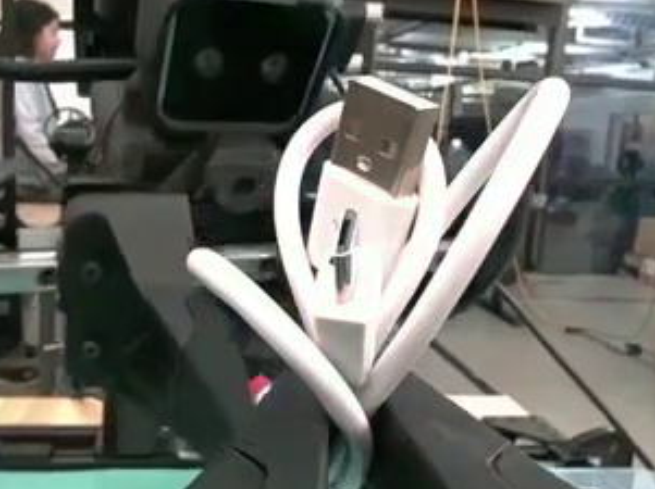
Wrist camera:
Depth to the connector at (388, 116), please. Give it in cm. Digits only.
10.0
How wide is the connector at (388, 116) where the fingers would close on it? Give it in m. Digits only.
0.013
